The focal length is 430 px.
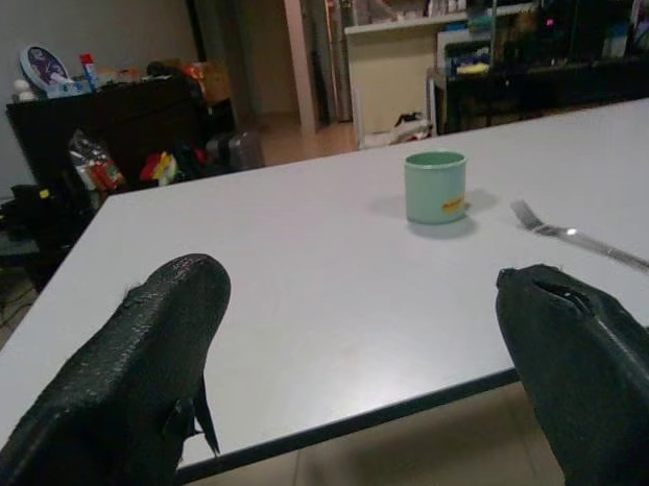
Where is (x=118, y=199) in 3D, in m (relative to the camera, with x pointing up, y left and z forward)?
(0.079, 0.380, 0.781)

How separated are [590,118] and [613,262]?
657mm

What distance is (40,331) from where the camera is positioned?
411 mm

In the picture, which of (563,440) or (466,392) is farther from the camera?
(466,392)

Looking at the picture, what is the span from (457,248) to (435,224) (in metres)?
0.06

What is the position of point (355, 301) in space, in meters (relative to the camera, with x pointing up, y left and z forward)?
(-0.053, -0.027, 0.383)

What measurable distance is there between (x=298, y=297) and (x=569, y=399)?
0.34 m

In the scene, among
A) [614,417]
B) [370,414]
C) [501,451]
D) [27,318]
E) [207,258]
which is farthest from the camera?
[501,451]

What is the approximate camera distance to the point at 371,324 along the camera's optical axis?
35.3 cm

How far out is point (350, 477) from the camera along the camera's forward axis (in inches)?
33.45

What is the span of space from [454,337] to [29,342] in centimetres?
38.3

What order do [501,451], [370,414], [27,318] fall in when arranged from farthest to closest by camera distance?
[501,451], [27,318], [370,414]

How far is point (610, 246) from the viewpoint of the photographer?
1.335ft

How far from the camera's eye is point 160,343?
68 millimetres

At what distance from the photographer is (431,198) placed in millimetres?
484

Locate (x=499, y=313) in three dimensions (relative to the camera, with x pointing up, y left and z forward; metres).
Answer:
(-0.017, -0.042, 0.102)

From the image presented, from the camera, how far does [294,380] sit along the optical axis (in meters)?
0.31

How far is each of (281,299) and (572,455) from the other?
1.111 feet

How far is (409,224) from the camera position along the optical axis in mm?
508

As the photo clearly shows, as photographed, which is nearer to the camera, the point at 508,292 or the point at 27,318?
the point at 508,292

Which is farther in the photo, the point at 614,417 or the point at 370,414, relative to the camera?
the point at 370,414

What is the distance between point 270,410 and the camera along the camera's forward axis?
28.7 cm

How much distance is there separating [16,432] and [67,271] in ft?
1.77
